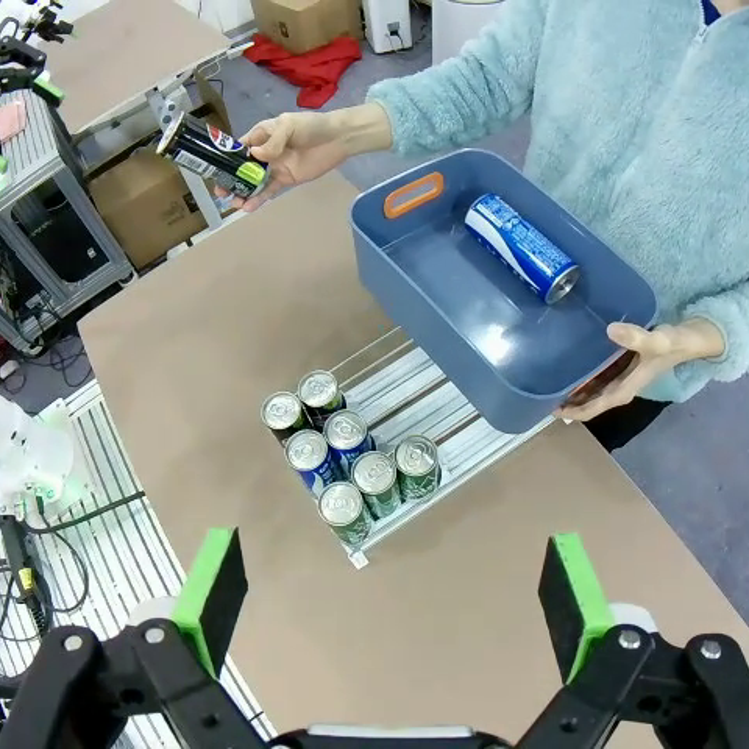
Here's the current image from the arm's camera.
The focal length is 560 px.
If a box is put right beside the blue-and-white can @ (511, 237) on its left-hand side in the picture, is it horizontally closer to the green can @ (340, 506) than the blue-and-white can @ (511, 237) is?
Yes
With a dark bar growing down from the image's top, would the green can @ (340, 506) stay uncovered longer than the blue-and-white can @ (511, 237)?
Yes
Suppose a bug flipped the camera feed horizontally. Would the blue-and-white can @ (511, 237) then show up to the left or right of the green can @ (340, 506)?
Left
